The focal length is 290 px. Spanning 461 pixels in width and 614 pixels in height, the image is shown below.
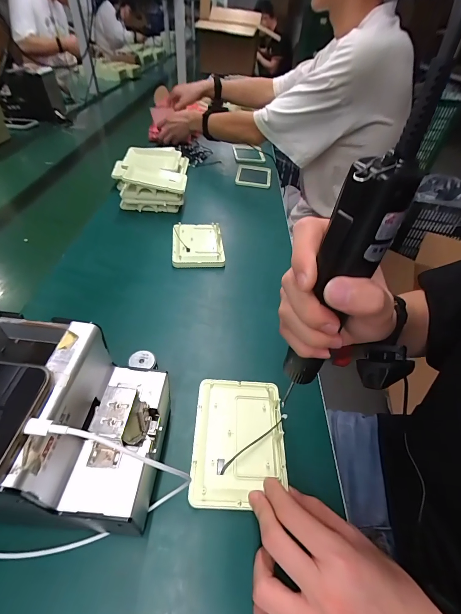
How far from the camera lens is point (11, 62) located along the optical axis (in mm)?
1019

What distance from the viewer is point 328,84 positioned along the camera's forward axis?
0.638m

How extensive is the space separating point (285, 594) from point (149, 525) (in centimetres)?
12.9

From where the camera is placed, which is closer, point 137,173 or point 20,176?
point 137,173

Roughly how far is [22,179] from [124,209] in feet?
1.620

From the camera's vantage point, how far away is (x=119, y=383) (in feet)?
0.917

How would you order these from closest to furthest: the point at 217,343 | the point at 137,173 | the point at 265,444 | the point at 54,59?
the point at 265,444, the point at 217,343, the point at 137,173, the point at 54,59

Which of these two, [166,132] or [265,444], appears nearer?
[265,444]

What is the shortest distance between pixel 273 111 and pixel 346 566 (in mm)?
826

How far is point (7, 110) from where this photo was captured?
3.386ft

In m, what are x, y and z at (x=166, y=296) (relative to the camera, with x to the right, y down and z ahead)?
(-0.105, -0.017, 0.474)

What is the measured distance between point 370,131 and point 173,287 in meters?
0.642

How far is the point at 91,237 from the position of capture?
0.576 meters

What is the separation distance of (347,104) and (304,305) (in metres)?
0.700

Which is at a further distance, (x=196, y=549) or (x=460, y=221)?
(x=460, y=221)

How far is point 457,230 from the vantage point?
5.033ft

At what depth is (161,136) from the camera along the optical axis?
927mm

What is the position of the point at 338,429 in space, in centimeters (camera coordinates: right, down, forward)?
(18.9, 21.5, 50.3)

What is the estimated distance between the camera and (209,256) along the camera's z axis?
54.4cm

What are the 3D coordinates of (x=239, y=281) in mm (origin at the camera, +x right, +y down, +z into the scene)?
(16, -46, 512)

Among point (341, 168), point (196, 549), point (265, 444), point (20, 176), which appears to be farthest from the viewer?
point (20, 176)

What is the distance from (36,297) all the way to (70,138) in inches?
36.46

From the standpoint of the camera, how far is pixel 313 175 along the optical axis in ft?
2.667
